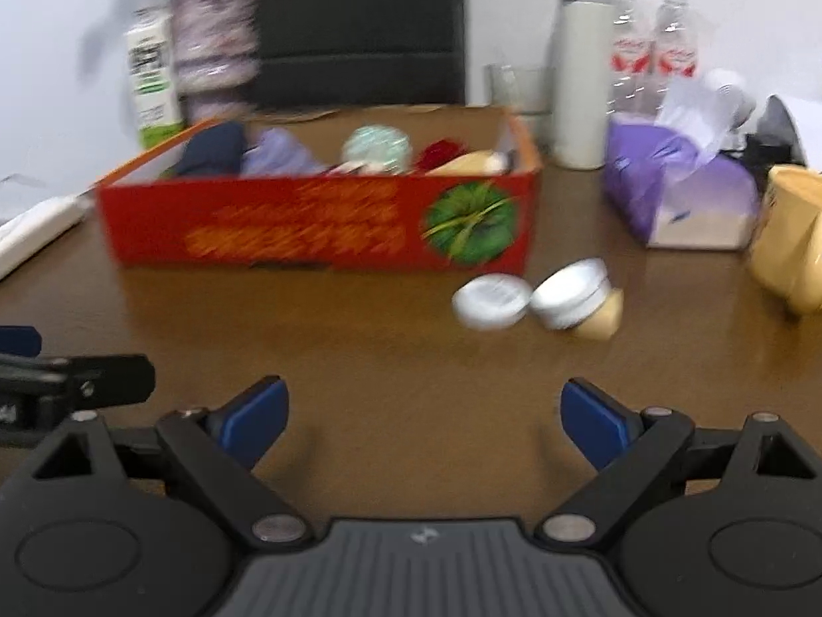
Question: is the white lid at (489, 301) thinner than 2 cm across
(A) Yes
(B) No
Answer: (B) No

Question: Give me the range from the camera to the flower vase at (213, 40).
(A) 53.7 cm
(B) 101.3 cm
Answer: (A) 53.7 cm

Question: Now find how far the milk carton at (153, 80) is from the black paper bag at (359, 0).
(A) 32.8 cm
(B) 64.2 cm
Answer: (A) 32.8 cm

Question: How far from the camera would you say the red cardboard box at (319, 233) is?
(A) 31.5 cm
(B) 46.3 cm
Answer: (A) 31.5 cm

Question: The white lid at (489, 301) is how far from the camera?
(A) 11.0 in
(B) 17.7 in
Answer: (A) 11.0 in

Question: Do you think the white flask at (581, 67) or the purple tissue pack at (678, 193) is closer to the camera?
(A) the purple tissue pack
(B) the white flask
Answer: (A) the purple tissue pack

